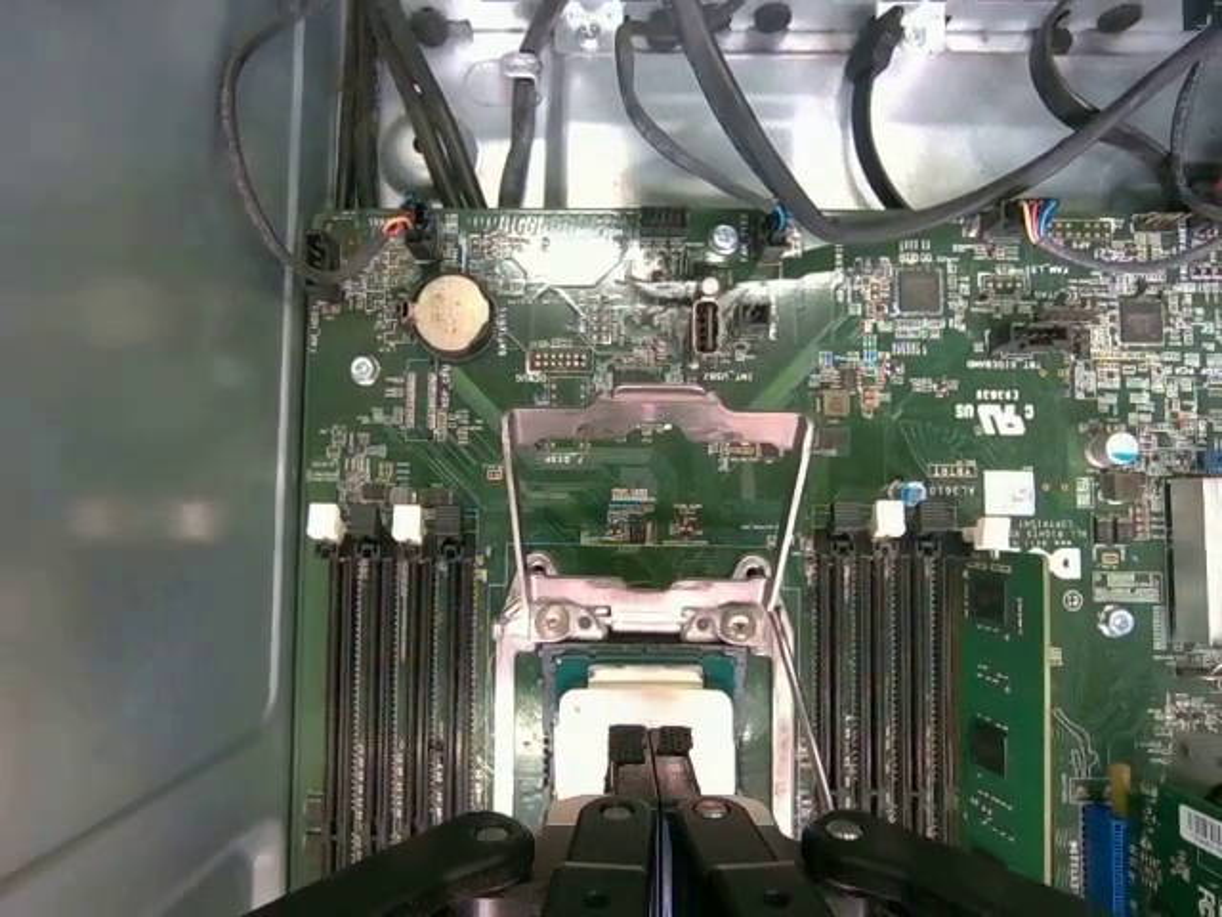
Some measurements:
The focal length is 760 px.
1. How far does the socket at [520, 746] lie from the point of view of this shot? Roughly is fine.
About 19 cm.
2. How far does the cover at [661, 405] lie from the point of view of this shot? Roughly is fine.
About 20 cm.
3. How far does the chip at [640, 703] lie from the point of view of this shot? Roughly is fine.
About 18 cm.
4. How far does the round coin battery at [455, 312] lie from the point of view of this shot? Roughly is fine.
About 19 cm.
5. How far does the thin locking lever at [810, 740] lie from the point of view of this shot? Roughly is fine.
About 19 cm.
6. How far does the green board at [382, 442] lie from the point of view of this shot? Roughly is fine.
About 20 cm.
